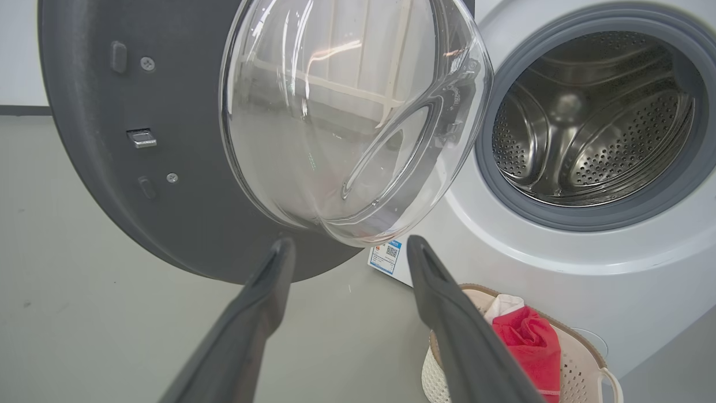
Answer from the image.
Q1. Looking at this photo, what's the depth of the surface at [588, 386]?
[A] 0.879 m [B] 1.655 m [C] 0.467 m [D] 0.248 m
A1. C

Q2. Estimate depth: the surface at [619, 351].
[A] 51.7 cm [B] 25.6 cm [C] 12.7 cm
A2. A

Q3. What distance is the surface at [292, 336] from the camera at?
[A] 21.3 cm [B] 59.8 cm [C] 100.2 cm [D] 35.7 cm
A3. B

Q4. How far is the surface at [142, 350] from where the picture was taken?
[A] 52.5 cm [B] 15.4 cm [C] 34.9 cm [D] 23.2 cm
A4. A

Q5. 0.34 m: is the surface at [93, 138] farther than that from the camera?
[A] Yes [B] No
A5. B

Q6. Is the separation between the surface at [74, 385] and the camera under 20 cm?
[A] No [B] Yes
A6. A

